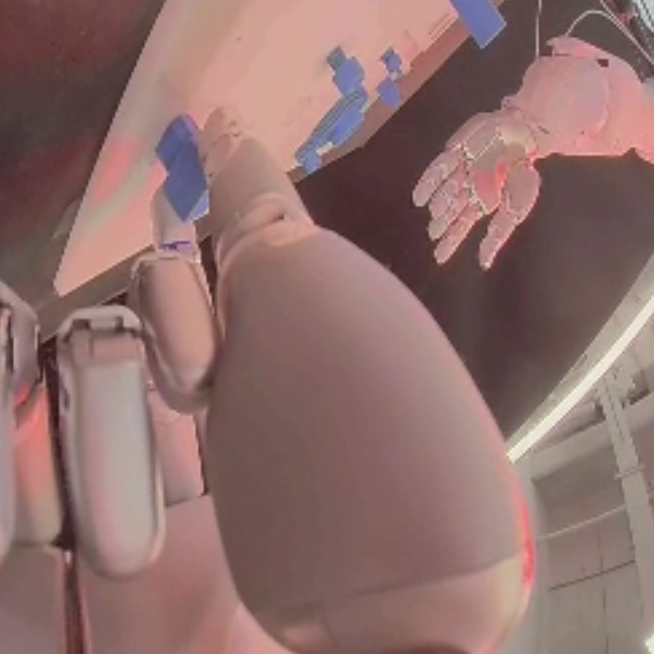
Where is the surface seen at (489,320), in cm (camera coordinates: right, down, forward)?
(60.2, -1.0, 129.5)

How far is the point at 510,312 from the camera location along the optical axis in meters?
1.286

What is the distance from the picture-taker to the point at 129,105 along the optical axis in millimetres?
80

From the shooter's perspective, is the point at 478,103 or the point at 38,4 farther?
the point at 478,103

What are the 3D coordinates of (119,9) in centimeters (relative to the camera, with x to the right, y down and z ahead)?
(-4.3, -5.4, 5.6)

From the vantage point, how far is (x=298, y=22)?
9.6 cm

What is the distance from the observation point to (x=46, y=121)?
0.065m

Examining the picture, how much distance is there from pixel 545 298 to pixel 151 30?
1.480 meters

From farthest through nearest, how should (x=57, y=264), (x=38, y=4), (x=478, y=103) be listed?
(x=478, y=103) → (x=57, y=264) → (x=38, y=4)

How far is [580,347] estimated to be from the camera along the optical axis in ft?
4.334

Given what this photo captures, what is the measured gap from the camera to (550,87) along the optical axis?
33.2cm

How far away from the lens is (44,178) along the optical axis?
0.262ft

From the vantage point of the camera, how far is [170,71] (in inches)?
3.04

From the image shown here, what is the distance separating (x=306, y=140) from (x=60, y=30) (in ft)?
0.832

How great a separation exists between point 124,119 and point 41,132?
0.024 metres

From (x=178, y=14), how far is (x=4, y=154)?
0.051 m

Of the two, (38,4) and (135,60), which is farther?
(135,60)

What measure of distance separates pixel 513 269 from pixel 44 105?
1376 mm

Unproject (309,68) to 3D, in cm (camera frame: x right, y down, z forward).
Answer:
(-0.5, -8.8, 13.9)

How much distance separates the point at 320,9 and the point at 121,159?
0.245ft

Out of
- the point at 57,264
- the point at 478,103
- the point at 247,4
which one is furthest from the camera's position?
the point at 478,103

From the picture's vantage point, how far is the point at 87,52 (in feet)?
0.192
